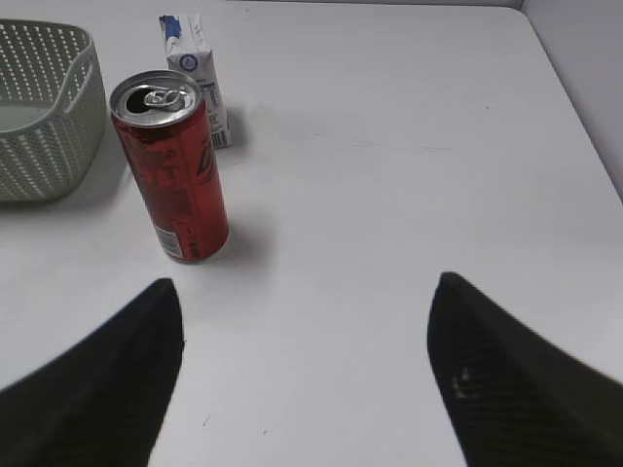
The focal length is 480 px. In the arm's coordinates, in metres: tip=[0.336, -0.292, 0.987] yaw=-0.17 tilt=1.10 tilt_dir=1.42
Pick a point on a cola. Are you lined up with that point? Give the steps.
Cola: pixel (172, 168)
Spot straight below the gripper: below the picture
Gap right in the picture ≈ -0.081 m
Gap up in the picture ≈ 0.148 m
Picture right, in the arm's axes = (cos(yaw), sin(yaw)) = (cos(-0.17), sin(-0.17)) = (0.986, -0.169)
Picture up, in the arm's axes = (-sin(yaw), cos(yaw)) = (0.169, 0.986)
Move = gap right × picture right + gap up × picture up = -0.081 × (0.986, -0.169) + 0.148 × (0.169, 0.986) = (-0.055, 0.160) m
New position = tip + move = (0.336, -0.292) + (-0.055, 0.160) = (0.281, -0.132) m
Distance to move = √((-0.055)² + 0.160²) = 0.169 m
Lined up (within 0.02 m)? 0.169 ≥ 0.02, so no
